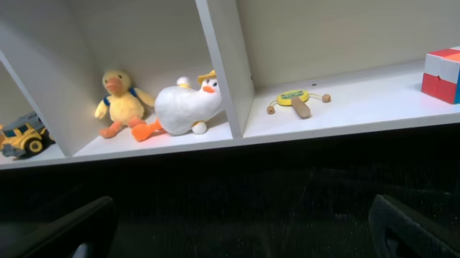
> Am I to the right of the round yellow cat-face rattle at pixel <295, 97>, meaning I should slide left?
No
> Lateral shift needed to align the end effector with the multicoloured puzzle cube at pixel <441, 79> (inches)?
9.8 inches to the right
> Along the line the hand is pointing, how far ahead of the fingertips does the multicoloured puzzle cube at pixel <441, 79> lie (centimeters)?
Approx. 21.0 centimeters
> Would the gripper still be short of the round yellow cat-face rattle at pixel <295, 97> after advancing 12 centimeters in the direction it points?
Yes
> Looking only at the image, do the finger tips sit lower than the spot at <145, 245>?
No
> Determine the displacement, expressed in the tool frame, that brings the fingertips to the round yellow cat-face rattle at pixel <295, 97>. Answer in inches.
3.9 inches to the right, 2.1 inches down, 11.3 inches forward
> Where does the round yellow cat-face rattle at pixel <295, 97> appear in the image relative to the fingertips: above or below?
Above
